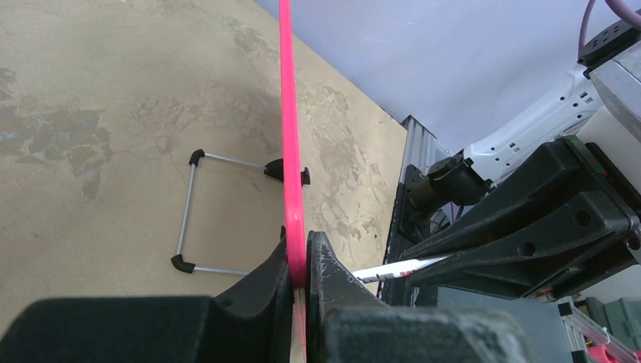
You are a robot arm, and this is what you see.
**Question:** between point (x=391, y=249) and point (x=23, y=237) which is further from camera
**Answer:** That's point (x=391, y=249).

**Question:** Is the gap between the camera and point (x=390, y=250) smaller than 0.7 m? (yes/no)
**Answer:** Yes.

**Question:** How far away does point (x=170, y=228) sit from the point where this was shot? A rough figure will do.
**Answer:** That's 0.35 m.

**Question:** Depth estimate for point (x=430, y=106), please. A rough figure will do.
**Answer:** About 0.82 m from the camera.

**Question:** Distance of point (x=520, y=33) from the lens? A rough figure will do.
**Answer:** It's 0.66 m away.

